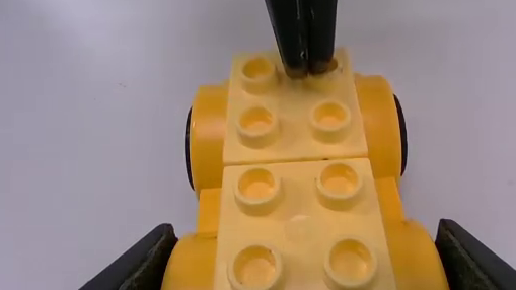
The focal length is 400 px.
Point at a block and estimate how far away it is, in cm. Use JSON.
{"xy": [303, 270], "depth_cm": 6.9}
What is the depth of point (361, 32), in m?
0.178
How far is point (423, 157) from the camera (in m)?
0.132
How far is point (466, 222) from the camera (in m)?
0.116
